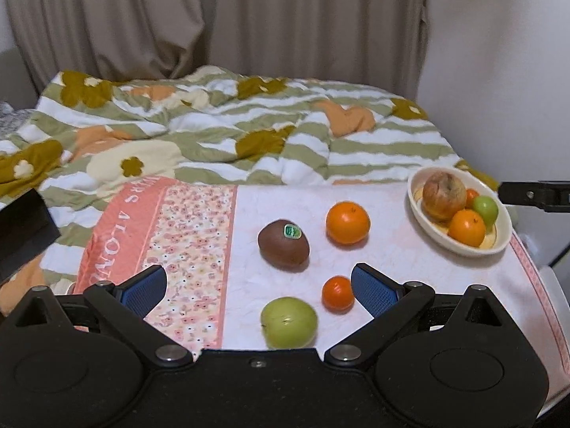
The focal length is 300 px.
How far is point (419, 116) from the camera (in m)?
1.076
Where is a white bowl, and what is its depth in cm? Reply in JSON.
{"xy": [416, 180], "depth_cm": 43.8}
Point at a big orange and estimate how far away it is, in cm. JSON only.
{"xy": [348, 223], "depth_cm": 35.4}
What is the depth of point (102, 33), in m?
1.114
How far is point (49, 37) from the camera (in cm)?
108.8
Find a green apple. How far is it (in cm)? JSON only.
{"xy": [288, 320], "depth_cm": 25.1}
